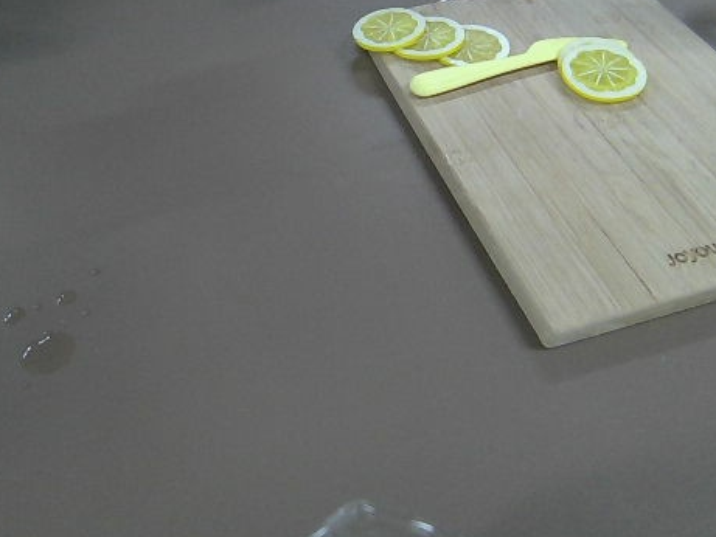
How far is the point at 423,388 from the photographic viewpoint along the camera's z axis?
0.39 m

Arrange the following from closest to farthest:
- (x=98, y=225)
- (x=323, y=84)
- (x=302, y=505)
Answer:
(x=302, y=505), (x=98, y=225), (x=323, y=84)

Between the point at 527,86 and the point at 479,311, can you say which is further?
the point at 527,86

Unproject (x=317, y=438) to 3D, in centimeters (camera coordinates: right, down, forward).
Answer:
(-2.1, 8.7, 37.0)

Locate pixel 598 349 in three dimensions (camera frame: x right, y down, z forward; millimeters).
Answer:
(131, 44, 403)

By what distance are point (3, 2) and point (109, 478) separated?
50.4 centimetres

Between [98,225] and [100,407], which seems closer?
[100,407]

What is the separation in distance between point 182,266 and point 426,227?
0.16 metres

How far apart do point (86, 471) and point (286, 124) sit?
0.28 m

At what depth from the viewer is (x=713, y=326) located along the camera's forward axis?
41.2cm

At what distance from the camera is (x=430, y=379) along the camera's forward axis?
39.2 centimetres

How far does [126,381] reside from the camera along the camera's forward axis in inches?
15.40

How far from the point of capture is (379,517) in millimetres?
346

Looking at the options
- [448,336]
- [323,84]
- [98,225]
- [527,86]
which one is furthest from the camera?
[323,84]

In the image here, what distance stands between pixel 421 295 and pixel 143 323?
0.16 metres

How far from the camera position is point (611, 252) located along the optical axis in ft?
1.39

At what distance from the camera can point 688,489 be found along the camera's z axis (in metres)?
0.35

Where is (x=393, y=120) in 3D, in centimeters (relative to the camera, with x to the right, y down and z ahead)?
(2.6, -11.0, 52.9)

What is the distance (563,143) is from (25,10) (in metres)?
0.49

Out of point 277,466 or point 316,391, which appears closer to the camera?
point 277,466

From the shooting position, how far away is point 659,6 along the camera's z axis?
0.59m

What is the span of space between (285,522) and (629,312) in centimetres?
21.2

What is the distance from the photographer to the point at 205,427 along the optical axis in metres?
0.37
